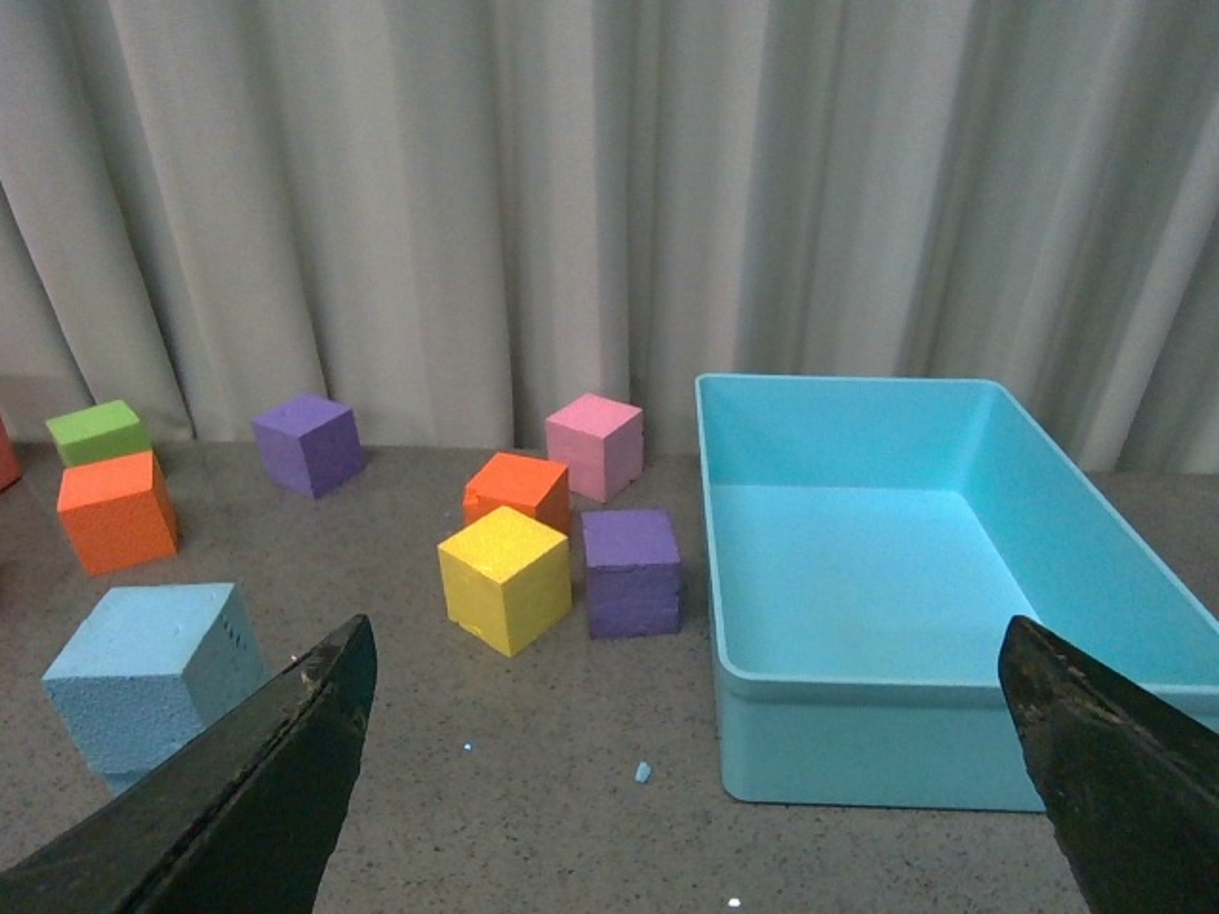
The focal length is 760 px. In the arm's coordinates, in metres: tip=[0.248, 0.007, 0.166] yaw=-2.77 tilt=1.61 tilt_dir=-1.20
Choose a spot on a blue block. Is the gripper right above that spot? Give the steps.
Blue block: pixel (162, 657)
Going straight down, the gripper lands: below the picture
Gap right in the picture ~ -0.202 m
Gap up in the picture ~ 0.165 m
Picture right, in the arm's axes = (cos(yaw), sin(yaw)) = (cos(-2.77), sin(-2.77)) = (-0.932, -0.363)
Picture up, in the arm's axes = (-sin(yaw), cos(yaw)) = (0.363, -0.932)
Move = gap right * picture right + gap up * picture up = -0.202 * (-0.932, -0.363) + 0.165 * (0.363, -0.932) = (0.248, -0.080) m
New position = tip + move = (0.248, 0.007) + (0.248, -0.080) = (0.496, -0.073) m
Length of the move = sqrt(0.248**2 + (-0.080)**2) = 0.261 m
Lined up (within 0.02 m)? 0.261 >= 0.02, so no
